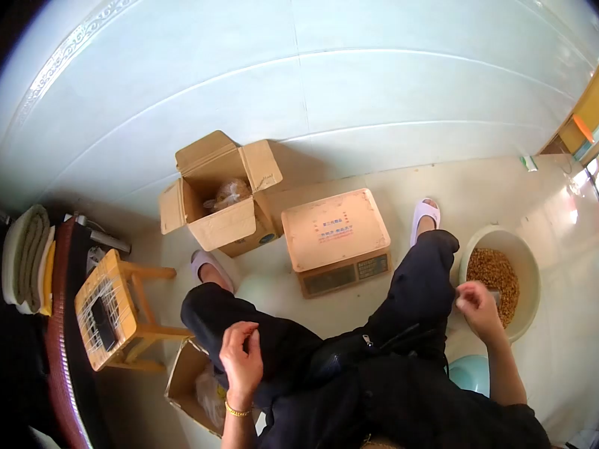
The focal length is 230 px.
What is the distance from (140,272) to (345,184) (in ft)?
2.986

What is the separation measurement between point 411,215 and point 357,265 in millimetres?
371

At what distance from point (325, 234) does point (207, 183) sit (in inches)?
17.86

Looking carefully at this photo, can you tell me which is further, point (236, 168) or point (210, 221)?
point (236, 168)

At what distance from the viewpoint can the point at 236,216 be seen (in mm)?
615

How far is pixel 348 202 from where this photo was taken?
79.2 centimetres

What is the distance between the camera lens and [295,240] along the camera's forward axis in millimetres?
770

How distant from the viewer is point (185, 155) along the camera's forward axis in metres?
0.653

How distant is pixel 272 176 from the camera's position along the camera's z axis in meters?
0.631

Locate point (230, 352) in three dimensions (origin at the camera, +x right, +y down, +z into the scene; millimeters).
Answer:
(-115, 204, 321)

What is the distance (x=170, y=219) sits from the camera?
62.5 centimetres

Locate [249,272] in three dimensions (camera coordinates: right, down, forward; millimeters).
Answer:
(-197, 186, 882)

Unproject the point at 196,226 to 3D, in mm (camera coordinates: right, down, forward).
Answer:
(-295, 6, 614)

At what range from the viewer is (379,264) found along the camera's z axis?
0.756 m

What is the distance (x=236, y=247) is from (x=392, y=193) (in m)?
0.684

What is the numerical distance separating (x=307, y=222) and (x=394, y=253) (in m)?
0.383

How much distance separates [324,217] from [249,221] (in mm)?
278

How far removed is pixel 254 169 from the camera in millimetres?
653

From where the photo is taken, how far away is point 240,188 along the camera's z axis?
813 mm
